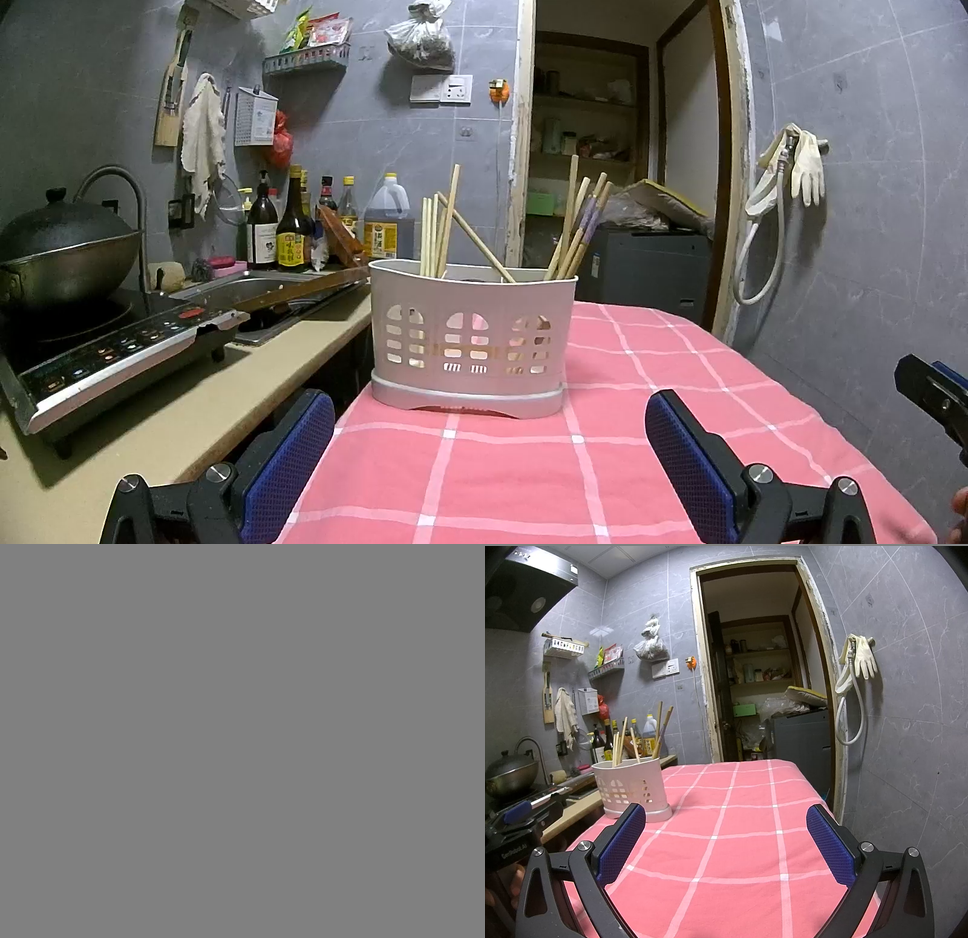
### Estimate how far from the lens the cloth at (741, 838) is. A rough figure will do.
roughly 28 cm

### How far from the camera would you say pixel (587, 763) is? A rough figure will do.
roughly 96 cm

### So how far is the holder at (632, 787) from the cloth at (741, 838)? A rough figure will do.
roughly 23 cm

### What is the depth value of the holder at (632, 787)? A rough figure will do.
roughly 35 cm

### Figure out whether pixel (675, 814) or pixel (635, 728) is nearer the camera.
pixel (675, 814)

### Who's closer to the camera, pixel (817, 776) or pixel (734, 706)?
pixel (817, 776)

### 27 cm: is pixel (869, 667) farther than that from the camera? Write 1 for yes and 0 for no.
1

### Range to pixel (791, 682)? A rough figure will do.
roughly 214 cm

